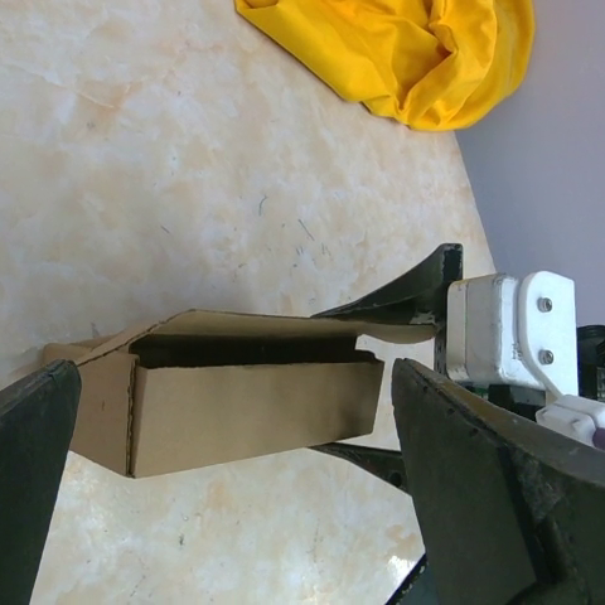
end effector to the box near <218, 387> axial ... 0.05 m.
